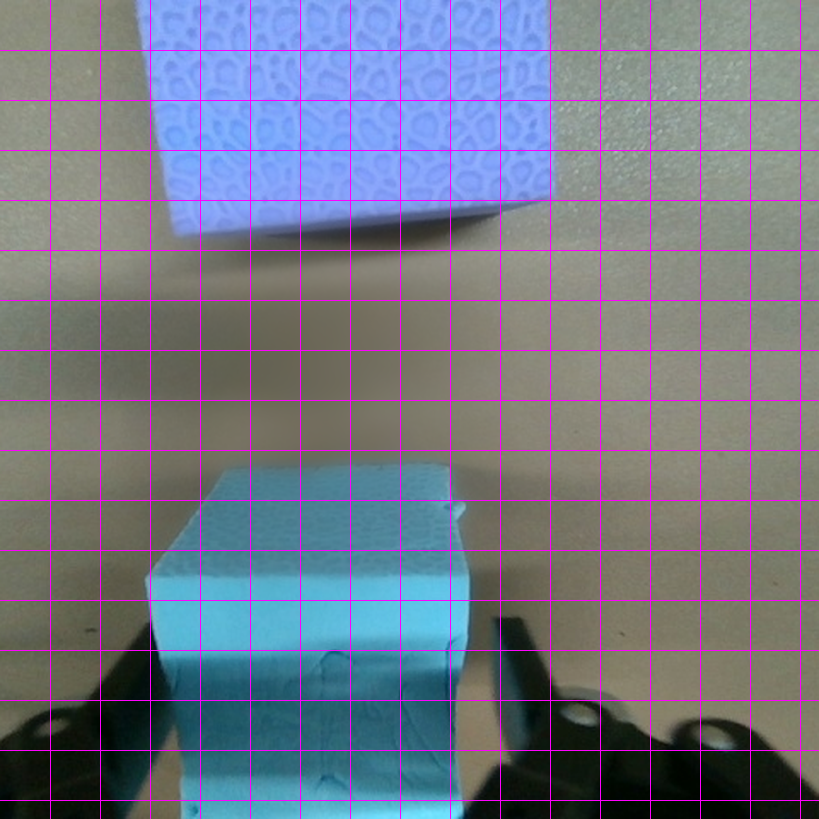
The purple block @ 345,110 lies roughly 12 cm from the fingertips.
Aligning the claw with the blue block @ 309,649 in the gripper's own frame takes 0 cm to the left and 2 cm up.
